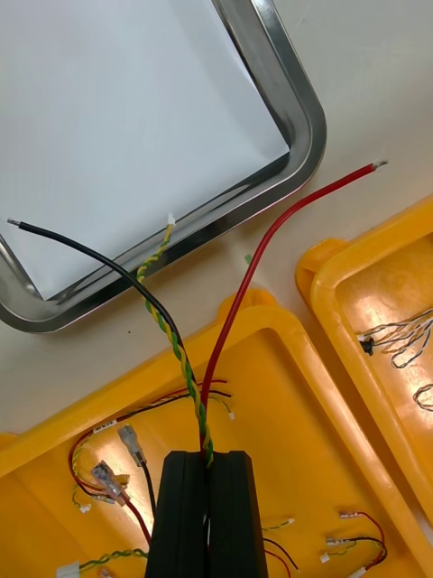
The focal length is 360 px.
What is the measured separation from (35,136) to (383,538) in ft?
1.506

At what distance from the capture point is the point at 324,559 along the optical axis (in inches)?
13.39

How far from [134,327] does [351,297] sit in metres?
0.173

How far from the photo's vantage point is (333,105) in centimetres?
24.5

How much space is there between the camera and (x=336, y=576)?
13.81 inches

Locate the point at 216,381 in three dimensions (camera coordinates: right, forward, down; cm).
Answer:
(0.6, 29.4, 7.7)

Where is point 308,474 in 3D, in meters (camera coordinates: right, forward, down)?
(0.091, 0.320, 0.168)

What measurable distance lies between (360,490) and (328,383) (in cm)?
17.4

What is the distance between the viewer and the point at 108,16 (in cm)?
22.7

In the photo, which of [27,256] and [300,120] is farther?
[27,256]

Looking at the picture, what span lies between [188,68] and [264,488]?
1.137ft

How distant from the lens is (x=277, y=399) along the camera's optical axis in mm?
300

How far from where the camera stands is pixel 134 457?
313 mm

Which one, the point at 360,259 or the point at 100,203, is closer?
the point at 360,259

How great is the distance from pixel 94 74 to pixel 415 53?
0.708ft

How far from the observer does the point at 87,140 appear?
0.246 meters

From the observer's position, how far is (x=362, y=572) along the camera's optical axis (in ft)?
1.133

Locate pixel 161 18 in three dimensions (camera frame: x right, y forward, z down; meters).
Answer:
(-0.031, 0.228, -0.175)

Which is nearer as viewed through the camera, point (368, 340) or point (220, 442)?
point (368, 340)

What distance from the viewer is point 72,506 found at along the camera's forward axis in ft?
1.081

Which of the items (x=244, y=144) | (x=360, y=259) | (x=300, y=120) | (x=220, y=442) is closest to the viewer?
(x=360, y=259)

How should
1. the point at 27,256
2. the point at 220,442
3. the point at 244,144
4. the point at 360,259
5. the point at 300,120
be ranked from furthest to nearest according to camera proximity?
the point at 220,442 → the point at 27,256 → the point at 244,144 → the point at 300,120 → the point at 360,259
